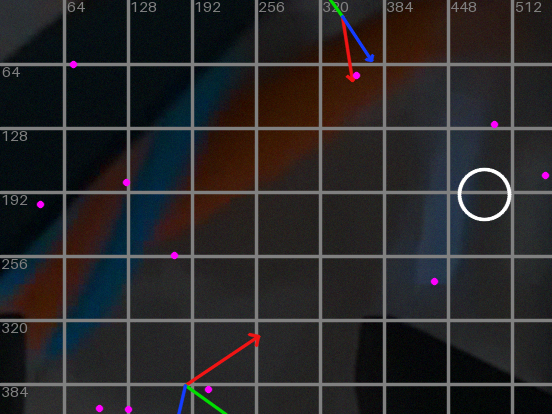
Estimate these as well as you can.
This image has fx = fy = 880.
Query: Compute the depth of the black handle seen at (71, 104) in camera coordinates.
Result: 3.4 in
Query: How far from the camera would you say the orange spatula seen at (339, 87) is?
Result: 6.5 in
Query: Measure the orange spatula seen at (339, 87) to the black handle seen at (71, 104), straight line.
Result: 3.3 in
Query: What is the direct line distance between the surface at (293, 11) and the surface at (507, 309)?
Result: 2.9 in
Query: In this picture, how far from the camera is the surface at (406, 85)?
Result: 7.1 in
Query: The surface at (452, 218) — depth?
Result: 7.3 in
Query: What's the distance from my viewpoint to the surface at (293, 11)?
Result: 6.8 in
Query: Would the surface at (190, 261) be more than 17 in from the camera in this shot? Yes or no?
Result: no
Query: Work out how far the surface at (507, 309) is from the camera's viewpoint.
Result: 7.4 in
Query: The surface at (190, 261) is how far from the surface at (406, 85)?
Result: 2.2 in
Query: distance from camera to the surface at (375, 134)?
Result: 7.1 in
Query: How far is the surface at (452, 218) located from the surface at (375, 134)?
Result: 0.9 in
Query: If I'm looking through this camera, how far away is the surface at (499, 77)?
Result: 7.1 in
